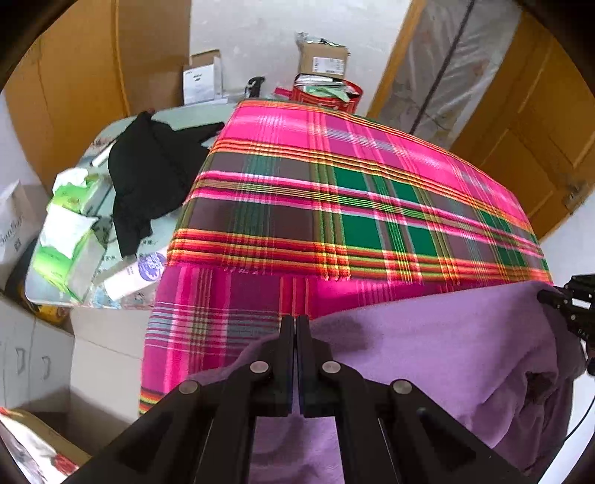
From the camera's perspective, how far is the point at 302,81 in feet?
2.371

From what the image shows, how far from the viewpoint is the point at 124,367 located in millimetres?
631

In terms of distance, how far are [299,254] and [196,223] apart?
9.1 cm

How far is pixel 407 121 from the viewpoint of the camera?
3.975 ft

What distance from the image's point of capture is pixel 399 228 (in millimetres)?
221

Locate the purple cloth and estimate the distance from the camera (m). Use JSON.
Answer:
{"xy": [428, 346], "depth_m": 0.145}

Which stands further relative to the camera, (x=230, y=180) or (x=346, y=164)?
(x=346, y=164)

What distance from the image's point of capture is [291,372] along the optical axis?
0.257 feet

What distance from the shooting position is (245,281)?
16.6 centimetres

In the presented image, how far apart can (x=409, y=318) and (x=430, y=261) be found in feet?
0.302

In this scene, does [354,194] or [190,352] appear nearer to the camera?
[190,352]

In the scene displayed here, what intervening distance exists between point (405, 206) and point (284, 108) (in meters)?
0.240

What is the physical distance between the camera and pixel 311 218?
20.4 centimetres

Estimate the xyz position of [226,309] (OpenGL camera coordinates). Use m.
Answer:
(-0.048, -0.033, -0.154)

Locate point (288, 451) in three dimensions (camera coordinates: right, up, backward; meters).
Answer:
(-0.005, -0.117, -0.106)

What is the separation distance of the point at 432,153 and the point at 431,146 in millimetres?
33

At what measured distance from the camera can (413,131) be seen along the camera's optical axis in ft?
4.177

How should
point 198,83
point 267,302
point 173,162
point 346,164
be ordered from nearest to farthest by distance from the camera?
point 267,302
point 346,164
point 173,162
point 198,83
